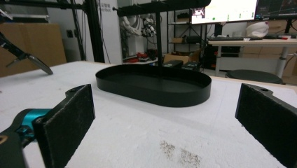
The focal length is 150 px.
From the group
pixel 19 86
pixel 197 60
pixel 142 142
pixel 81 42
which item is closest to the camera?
pixel 142 142

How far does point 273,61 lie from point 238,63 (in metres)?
0.316

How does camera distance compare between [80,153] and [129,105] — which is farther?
[129,105]

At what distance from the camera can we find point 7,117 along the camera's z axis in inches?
10.65

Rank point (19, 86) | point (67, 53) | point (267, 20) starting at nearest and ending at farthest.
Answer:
point (19, 86), point (267, 20), point (67, 53)

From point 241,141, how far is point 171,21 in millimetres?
3406

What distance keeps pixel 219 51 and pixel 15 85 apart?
164.0cm

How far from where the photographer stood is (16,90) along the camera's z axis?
1.321ft

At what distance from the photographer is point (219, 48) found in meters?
1.538

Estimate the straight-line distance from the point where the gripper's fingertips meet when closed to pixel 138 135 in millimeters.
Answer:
117

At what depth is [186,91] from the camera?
0.337m

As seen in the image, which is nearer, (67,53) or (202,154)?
(202,154)

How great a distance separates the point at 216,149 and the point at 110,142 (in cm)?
13.1

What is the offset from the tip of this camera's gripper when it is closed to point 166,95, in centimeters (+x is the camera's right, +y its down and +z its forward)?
(2.3, 1.4, 15.9)

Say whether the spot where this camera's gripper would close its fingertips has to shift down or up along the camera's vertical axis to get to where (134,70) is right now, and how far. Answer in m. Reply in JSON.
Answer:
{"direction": "up", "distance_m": 0.047}

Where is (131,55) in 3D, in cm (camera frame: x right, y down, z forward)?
(-38.4, -63.7, 345.2)

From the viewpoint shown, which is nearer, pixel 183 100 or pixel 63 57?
pixel 183 100

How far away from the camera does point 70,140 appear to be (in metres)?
0.068

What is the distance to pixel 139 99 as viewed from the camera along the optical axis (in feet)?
1.006

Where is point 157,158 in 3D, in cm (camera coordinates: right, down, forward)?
(1.1, 8.4, 17.1)

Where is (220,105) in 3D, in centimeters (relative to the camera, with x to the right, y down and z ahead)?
(12.8, 4.0, 27.1)

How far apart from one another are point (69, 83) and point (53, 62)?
1.817m

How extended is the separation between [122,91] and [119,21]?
111.91 inches

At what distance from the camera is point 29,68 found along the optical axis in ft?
5.585

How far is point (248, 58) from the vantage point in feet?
5.445

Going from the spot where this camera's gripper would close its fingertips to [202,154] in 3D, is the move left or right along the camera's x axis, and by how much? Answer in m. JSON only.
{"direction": "right", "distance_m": 0.052}

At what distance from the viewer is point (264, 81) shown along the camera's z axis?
891 mm
